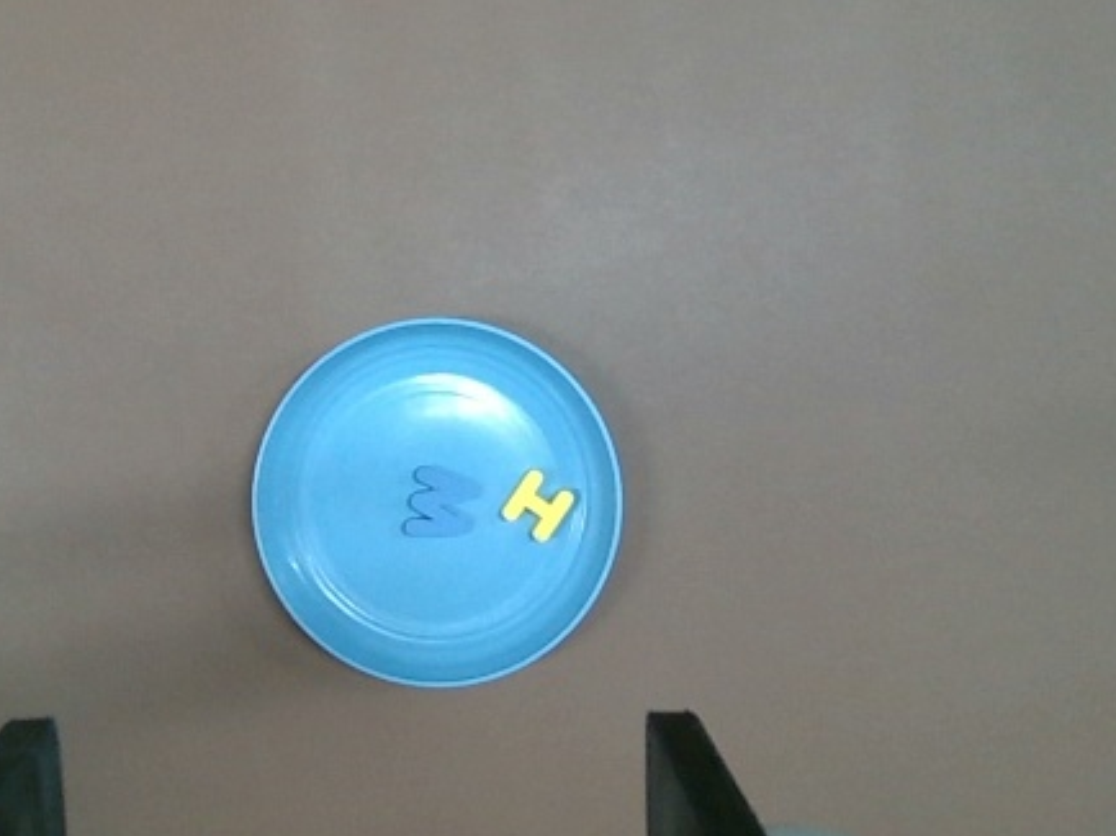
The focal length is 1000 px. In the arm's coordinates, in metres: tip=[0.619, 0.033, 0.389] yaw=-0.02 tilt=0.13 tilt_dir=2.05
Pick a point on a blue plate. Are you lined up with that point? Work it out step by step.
Blue plate: at (435, 492)
Spot straight below the gripper: (440, 473)
Error right in the picture ≈ -0.003 m
Error up in the picture ≈ -0.010 m
Picture right, in the arm's axes = (cos(yaw), sin(yaw)) = (cos(-0.02), sin(-0.02)) = (1.000, -0.020)
Picture up, in the arm's axes = (-sin(yaw), cos(yaw)) = (0.020, 1.000)
Move = error right × picture right + error up × picture up = -0.003 × (1.000, -0.020) + (-0.010) × (0.020, 1.000) = (-0.003, -0.010) m
Goal = tip + move = (0.619, 0.033) + (-0.003, -0.010) = (0.616, 0.023) m
Distance to move = √((-0.003)² + (-0.010)²) = 0.010 m
Lined up (within 0.02 m)? 0.010 < 0.02, so yes
